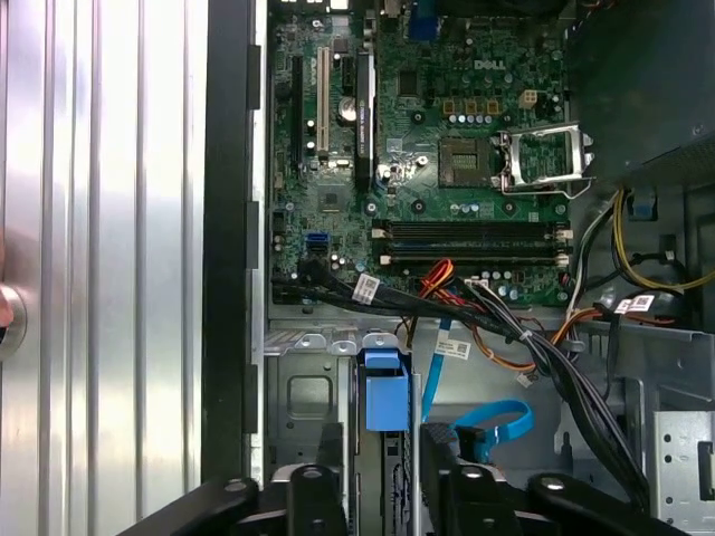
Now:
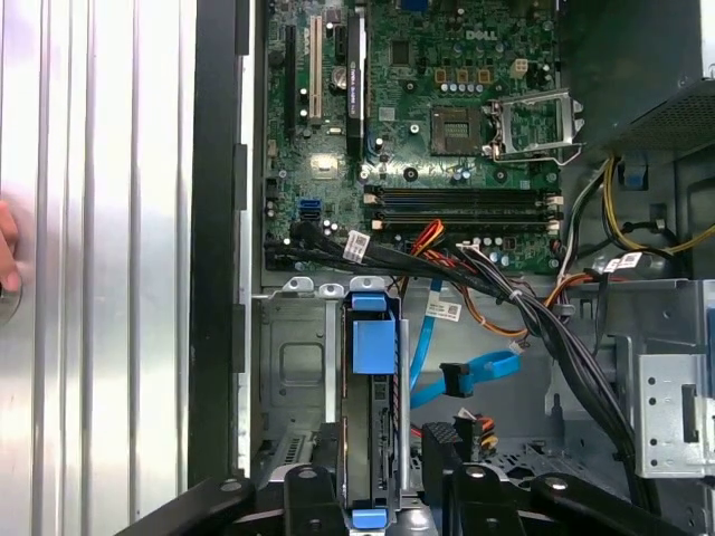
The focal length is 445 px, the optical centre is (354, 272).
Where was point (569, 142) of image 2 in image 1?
[578, 176]
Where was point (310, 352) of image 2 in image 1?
[317, 385]
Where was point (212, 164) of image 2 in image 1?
[224, 223]
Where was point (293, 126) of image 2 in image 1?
[300, 159]
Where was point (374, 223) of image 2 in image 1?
[383, 259]
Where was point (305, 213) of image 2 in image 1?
[312, 247]
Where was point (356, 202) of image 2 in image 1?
[364, 235]
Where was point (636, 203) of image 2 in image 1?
[645, 233]
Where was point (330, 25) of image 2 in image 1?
[337, 55]
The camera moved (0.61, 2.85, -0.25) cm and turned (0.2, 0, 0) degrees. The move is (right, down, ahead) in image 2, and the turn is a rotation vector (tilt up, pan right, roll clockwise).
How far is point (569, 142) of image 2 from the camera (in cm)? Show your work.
Same point in image 1: (578, 176)
Lens distortion: small
Corrected for the turn = (578, 176) rotated by (-0.2, 0, 0) degrees = (578, 178)
Parallax in y = 178 − 142 = 36 px
Pixels from centre = 178 − 272 = -94 px
Depth = (focal length × move down − pixels from centre × move ahead) / parallax = (445 × 2.85 − (-94) × (-0.25)) / 36 = (1268.25 − 23.5) / 36 = 1244.75 / 36 = 34.6 cm
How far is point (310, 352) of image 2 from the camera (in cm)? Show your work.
Same point in image 1: (317, 385)
Lens distortion: small
Corrected for the turn = (317, 385) rotated by (-0.2, 0, 0) degrees = (317, 387)
Parallax in y = 387 − 352 = 35 px
Pixels from centre = 387 − 272 = 115 px
Depth = (focal length × move down − pixels from centre × move ahead) / parallax = (445 × 2.85 − 115 × (-0.25)) / 35 = (1268.25 − (-28.75)) / 35 = 1297 / 35 = 37.1 cm
